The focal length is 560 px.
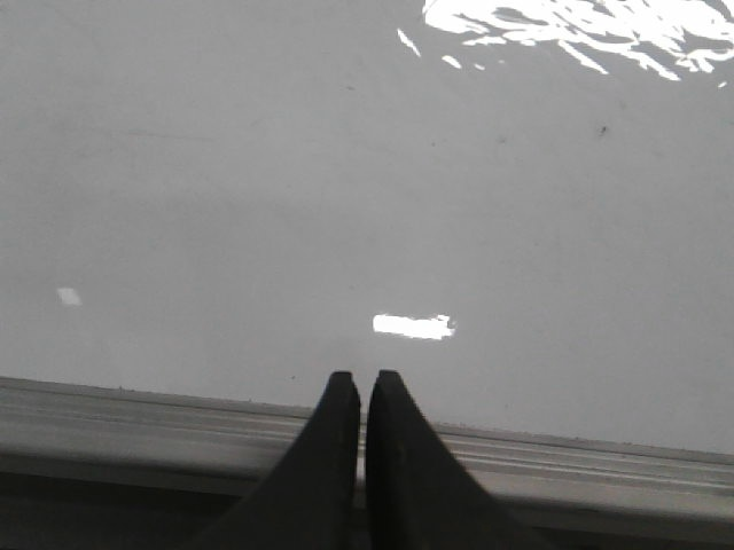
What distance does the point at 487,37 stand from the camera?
17.6 centimetres

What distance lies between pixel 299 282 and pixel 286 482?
3.87 inches

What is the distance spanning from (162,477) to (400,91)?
0.429 feet

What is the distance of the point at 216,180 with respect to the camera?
0.170m

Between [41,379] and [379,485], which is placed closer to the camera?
[379,485]

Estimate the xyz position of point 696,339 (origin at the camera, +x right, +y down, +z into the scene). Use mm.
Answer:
(100, 26, 173)

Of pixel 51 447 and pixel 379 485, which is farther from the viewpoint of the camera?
pixel 51 447

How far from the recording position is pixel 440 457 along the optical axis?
82 mm

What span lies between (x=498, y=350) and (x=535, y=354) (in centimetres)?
1.1

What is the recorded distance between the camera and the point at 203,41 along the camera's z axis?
0.565 feet

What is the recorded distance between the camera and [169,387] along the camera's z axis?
6.55 inches

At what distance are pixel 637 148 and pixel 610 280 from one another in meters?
0.041

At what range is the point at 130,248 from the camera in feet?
0.551

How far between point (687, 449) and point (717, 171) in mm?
85

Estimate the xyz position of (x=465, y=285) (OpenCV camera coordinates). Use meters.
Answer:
(0.030, 0.010, 0.171)

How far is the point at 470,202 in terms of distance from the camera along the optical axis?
17.3cm

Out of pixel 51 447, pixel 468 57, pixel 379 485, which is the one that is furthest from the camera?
pixel 468 57

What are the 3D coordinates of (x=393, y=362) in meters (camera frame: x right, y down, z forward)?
(0.008, 0.033, 0.170)

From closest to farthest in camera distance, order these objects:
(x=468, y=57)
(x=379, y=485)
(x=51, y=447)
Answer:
(x=379, y=485) → (x=51, y=447) → (x=468, y=57)

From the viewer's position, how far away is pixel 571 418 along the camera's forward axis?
0.561ft

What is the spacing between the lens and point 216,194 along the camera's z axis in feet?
0.557

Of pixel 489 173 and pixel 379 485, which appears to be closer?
pixel 379 485

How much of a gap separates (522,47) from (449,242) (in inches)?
2.54
